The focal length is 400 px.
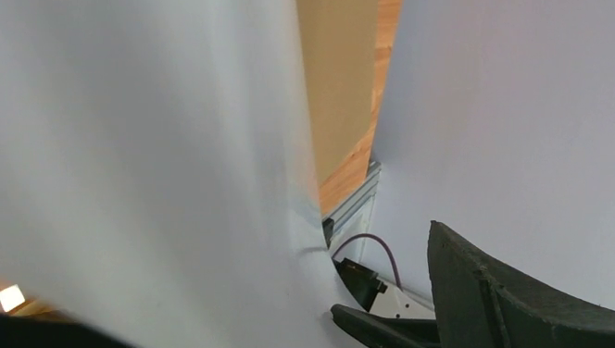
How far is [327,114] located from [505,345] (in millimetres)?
475

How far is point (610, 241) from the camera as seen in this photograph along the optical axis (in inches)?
25.22

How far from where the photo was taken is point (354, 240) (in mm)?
857

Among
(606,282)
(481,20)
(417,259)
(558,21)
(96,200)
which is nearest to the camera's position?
(96,200)

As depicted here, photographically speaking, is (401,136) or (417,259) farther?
(417,259)

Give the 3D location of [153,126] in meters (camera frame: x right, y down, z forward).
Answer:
(-0.077, -0.024, 0.210)

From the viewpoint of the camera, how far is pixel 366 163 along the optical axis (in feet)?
2.441

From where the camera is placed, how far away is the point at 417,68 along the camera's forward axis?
0.715 meters

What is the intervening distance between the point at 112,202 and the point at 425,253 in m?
0.770

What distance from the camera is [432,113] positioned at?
734 mm

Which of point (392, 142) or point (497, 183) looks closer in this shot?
point (497, 183)

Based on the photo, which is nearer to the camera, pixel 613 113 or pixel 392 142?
pixel 613 113

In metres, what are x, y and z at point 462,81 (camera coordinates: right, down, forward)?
(0.273, -0.162, 0.679)

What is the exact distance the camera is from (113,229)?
0.216m

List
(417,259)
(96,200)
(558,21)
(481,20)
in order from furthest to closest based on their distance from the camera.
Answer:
1. (417,259)
2. (481,20)
3. (558,21)
4. (96,200)

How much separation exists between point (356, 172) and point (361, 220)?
178mm

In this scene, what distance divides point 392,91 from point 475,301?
27.99 inches

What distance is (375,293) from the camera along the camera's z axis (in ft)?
1.779

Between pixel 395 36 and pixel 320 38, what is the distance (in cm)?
31.4

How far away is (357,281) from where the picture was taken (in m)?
0.551

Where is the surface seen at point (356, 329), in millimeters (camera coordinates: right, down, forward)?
(20, 64, 163)

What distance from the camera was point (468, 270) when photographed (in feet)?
0.306

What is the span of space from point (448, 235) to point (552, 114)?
0.626 metres
